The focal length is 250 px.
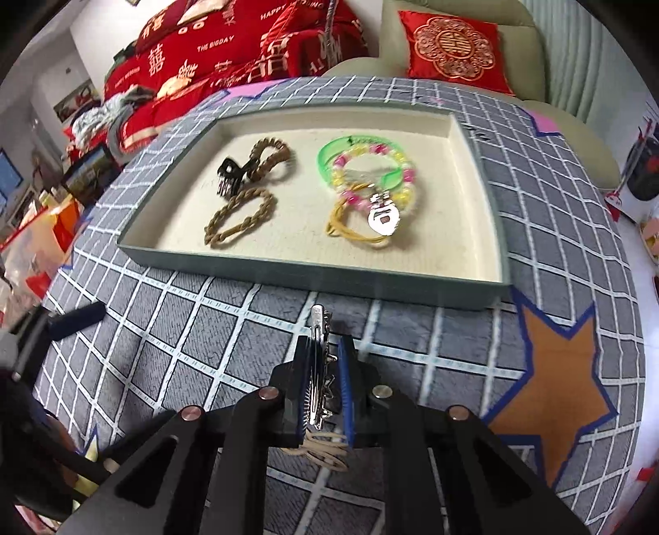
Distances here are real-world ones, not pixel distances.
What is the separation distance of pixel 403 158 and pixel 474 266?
9.7 cm

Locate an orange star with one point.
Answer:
[552, 395]

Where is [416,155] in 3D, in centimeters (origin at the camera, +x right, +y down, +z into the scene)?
(9.0, -12.2, 21.1)

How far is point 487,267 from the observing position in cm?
13.3

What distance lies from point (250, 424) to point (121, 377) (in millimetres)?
167

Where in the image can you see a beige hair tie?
[325, 451]

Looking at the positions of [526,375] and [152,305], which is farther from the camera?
[152,305]

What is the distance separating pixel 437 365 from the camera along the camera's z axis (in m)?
0.12

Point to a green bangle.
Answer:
(330, 152)

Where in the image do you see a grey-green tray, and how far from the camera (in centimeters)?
(313, 280), 14.2 centimeters

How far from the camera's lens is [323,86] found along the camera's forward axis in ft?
1.13

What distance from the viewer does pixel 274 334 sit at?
14.8cm

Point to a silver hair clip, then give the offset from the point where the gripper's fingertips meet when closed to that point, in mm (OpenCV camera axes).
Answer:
(319,329), offset (-3, -12, -1)

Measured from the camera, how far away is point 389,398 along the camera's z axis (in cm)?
7.6

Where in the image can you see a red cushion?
(453, 50)

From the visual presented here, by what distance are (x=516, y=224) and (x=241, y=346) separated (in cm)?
22.8

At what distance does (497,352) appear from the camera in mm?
120

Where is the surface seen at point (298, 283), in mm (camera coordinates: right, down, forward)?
(-14, 1, 150)

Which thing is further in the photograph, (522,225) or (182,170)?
(182,170)

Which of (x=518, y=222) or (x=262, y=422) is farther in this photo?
(x=518, y=222)

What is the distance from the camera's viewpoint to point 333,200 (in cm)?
19.0

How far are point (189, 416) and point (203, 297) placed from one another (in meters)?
0.12

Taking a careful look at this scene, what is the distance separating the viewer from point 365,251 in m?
0.16
